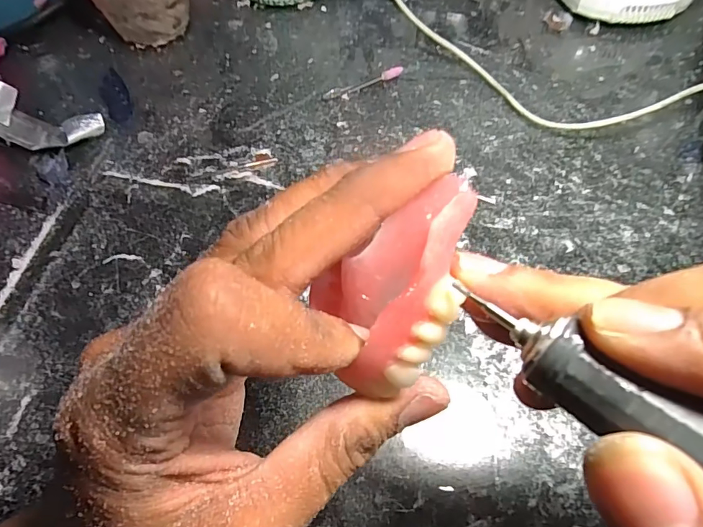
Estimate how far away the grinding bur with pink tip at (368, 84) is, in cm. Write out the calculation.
Endpoints: (323, 99), (403, 69)
True size ≈ 6.2 cm
Size in the image = √((403 − 323)² + (99 − 69)²) = 85 px
Focal length ≈ 450 px
Depth = focal length × true size ÷ size in the image = 450 × 6.2 ÷ 85 = 32.8 cm
